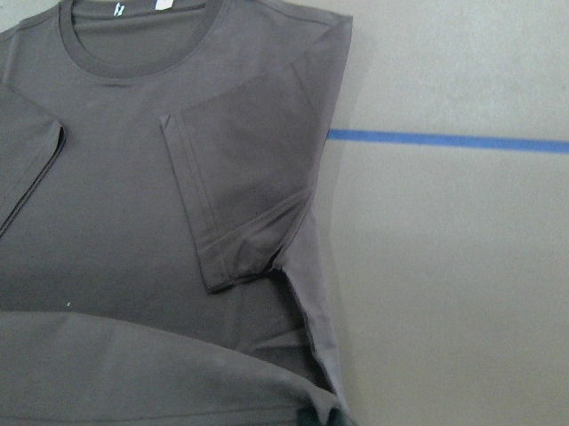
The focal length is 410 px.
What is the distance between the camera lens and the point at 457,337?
0.982 feet

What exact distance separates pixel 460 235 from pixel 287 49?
0.231 metres

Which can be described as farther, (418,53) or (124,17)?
(124,17)

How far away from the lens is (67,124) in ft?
1.371

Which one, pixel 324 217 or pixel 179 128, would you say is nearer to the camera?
pixel 324 217

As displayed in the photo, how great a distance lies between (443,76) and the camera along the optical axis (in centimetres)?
35.5

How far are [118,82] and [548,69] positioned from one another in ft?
1.301

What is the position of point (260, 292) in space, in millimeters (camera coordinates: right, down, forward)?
(-21, 65, 332)

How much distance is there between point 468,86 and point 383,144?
0.087 meters

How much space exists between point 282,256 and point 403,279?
0.317 ft

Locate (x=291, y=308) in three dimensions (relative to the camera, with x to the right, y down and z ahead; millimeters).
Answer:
(4, 77, 325)

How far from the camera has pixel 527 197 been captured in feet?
1.035

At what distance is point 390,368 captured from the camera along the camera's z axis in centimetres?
30.2

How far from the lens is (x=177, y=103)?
39.9 cm

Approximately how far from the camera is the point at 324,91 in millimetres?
372

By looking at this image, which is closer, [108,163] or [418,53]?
[418,53]

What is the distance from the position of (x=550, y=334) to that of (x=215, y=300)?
9.82 inches

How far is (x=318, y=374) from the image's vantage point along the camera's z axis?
31.0 centimetres

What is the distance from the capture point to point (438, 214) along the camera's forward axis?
325 millimetres

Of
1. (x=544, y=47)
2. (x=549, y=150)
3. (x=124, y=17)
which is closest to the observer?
(x=549, y=150)

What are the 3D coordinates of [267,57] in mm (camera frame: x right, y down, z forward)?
(-18, -148, 393)

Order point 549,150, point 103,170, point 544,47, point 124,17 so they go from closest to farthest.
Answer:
point 549,150 → point 544,47 → point 103,170 → point 124,17

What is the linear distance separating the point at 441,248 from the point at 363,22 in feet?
0.724
